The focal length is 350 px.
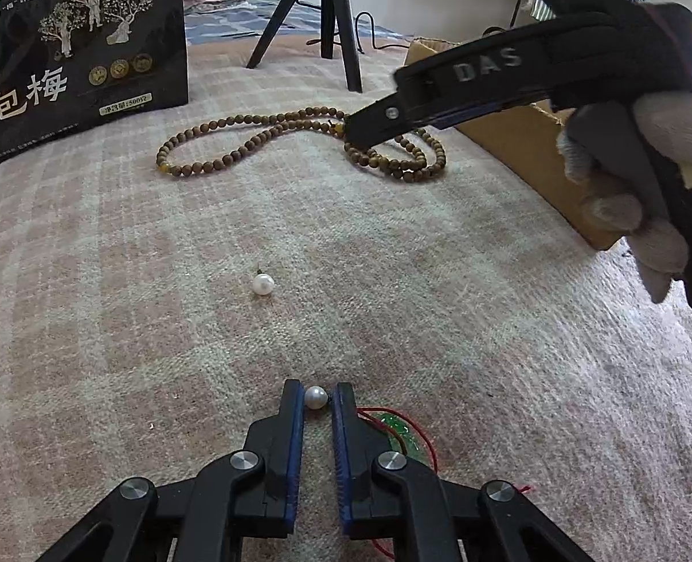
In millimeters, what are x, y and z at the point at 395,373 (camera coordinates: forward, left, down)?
(131, -19, 35)

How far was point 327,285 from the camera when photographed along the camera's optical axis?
152mm

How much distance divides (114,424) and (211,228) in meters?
0.102

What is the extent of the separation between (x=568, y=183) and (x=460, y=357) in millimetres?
177

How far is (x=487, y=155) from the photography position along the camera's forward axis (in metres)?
0.268

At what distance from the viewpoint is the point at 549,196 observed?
24.0cm

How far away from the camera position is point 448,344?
143mm

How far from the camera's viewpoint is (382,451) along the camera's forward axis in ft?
0.264

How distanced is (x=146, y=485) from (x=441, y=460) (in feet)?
0.317

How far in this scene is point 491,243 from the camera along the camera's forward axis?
192mm

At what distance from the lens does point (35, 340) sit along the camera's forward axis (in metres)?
0.105

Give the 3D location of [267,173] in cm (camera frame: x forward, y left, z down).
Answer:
(19.8, 4.5, -6.4)

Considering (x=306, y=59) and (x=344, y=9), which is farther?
(x=306, y=59)

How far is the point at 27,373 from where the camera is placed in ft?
0.313

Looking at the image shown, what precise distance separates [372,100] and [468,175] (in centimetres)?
13.3

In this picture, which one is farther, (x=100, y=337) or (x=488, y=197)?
(x=488, y=197)

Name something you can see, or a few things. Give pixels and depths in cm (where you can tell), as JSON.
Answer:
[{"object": "red cord", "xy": [429, 444]}, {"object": "white pearl earring", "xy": [315, 397], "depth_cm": 11.7}, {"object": "plaid blanket", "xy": [83, 342], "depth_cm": 11.2}]
